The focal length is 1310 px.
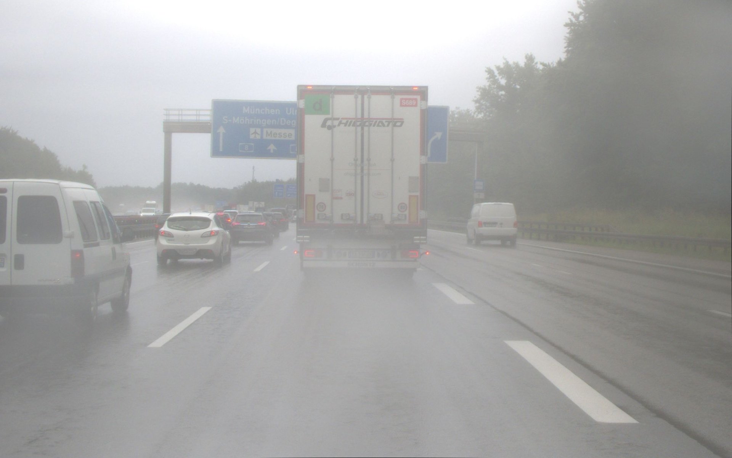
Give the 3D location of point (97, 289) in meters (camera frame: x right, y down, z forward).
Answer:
(-3.19, 0.77, 15.64)

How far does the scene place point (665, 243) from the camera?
59.7 meters

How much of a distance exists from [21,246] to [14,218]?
0.35m

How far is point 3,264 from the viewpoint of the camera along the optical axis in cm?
1545

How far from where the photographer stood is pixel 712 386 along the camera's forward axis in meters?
11.5

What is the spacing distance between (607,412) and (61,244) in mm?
7843

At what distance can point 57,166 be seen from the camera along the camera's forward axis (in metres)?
15.5

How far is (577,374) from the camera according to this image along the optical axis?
1217 cm

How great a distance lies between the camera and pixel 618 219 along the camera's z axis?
78.8m

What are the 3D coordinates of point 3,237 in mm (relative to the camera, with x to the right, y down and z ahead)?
(-4295, 157, 15569)

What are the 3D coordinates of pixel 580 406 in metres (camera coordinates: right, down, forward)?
(1.70, 1.42, 10.23)

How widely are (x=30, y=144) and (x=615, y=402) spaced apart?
8147mm

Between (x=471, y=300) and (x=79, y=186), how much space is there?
27.6 ft

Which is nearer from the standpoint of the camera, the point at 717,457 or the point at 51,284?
the point at 717,457

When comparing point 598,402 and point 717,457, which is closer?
point 717,457

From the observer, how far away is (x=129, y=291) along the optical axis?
15675 mm

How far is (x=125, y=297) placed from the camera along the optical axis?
1821 cm

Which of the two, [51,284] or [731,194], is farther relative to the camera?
[731,194]

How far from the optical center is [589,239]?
73.1 metres

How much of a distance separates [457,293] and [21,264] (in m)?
10.1

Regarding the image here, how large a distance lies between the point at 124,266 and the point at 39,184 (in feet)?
8.51

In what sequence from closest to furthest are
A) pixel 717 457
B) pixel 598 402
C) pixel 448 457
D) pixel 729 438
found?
pixel 717 457
pixel 729 438
pixel 598 402
pixel 448 457

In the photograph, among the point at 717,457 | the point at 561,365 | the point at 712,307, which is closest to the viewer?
the point at 717,457
